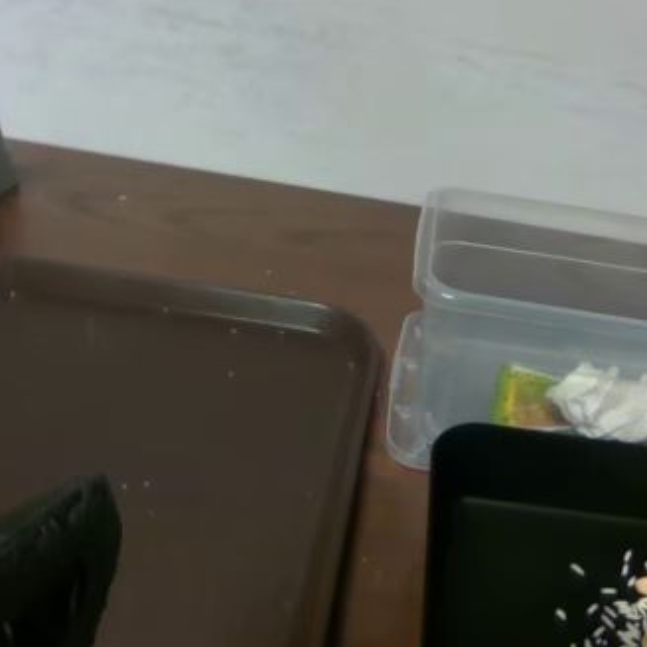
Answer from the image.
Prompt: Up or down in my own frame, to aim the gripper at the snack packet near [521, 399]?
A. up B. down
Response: B.

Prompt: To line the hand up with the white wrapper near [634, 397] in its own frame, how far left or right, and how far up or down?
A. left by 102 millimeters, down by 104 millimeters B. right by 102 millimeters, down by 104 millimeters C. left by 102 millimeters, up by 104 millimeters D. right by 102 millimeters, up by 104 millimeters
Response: B.

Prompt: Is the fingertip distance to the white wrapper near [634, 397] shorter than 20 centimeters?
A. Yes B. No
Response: B.

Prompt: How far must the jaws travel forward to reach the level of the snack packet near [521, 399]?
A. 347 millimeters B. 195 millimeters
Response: B.

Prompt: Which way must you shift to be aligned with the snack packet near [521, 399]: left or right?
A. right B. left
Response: A.

